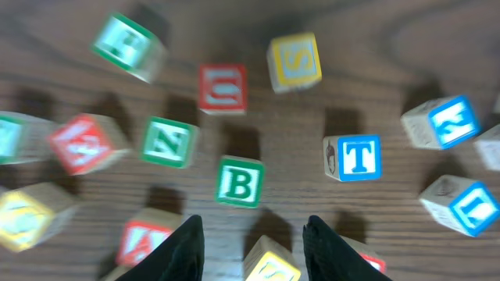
If y grows downward from the top of the photo, does the red-lettered block at pixel (223, 77) have a bigger y than the blue-lettered cube at pixel (351, 151)? no
If the image were rotated 180 degrees in its own plane, which side of the red-lettered block at pixel (223, 77) would the blue-lettered cube at pixel (351, 151) be on, left or right? left
Is pulling the blue-lettered cube at pixel (351, 151) to the left in the photo a way to move it away from the red-lettered block at pixel (223, 77)? no
